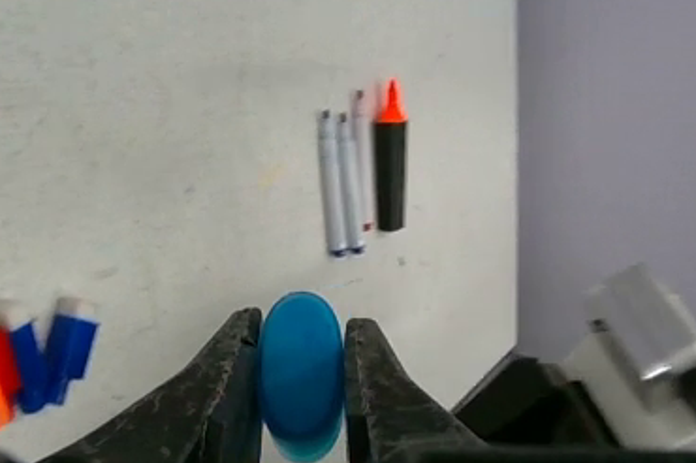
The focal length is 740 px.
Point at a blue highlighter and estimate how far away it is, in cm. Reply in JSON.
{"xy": [300, 384], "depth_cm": 12.2}
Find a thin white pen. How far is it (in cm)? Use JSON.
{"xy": [350, 177], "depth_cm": 45.1}
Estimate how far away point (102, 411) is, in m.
0.303
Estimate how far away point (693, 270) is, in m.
0.738
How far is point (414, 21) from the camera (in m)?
0.528
